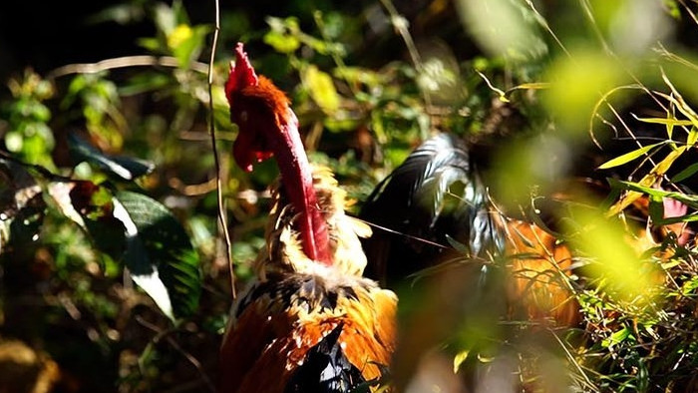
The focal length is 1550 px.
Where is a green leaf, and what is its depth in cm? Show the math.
Position in the image: (160, 254)
Edge pixels: (129, 192), (189, 314)
Span in pixels = sqrt((189 - 129)^2 + (314 - 192)^2) = 136 px
Physical span: about 14.8 cm
Distance from the camera = focal length * physical span / span in pixels = 1550 * 14.8 / 136 = 168.7 cm
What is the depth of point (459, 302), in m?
1.20
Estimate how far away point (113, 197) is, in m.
1.66
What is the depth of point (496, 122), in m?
1.96
